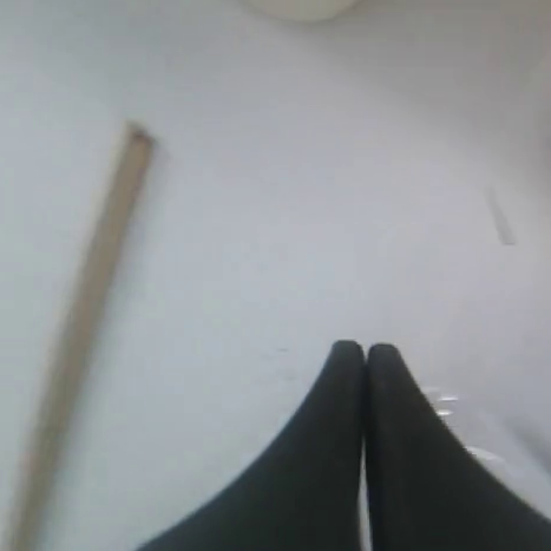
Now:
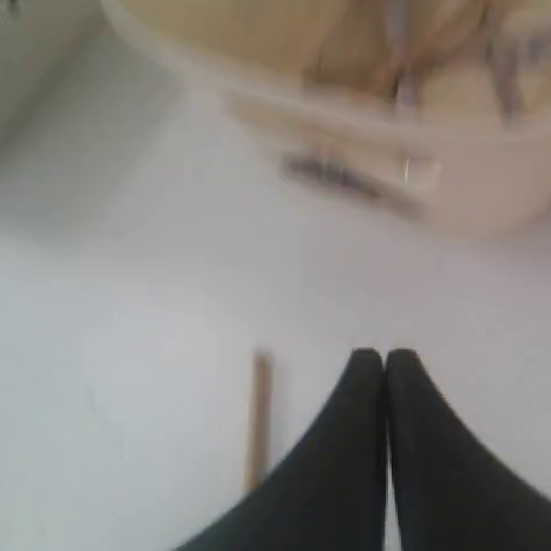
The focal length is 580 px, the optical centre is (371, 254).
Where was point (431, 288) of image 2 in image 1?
[283, 105]
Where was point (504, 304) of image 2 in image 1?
[345, 128]
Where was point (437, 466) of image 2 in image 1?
on the gripper
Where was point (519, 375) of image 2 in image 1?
[349, 188]
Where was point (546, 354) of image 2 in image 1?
[373, 173]
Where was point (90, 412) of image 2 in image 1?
out of view
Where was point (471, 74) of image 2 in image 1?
out of view
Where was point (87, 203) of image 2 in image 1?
out of view
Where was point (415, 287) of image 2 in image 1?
[269, 102]
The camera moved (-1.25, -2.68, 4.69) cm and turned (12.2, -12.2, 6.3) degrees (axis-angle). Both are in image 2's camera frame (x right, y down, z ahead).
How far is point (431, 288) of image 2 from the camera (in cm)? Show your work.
Match in image 1: (283, 105)
Lens distortion: small
Corrected for the turn = (283, 105) rotated by (-12.2, 12.2, -6.3) degrees = (400, 236)
Shift in y = 236 - 288 = -52 px
Pixels from centre = 236 - 254 = -18 px
Depth = (focal length · move down - pixels from centre · move ahead) / shift = (580 · (-2.68) - (-18) · 4.69) / (-52) = (-1554.4 - (-84.42)) / (-52) = -1469.98 / (-52) = 28.3 cm
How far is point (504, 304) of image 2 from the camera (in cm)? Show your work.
Match in image 1: (345, 128)
Lens distortion: small
Corrected for the turn = (345, 128) rotated by (-12.2, 12.2, -6.3) degrees = (462, 250)
Shift in y = 250 - 304 = -54 px
Pixels from centre = 250 - 254 = -4 px
Depth = (focal length · move down - pixels from centre · move ahead) / shift = (580 · (-2.68) - (-4) · 4.69) / (-54) = (-1554.4 - (-18.76)) / (-54) = -1535.64 / (-54) = 28.4 cm
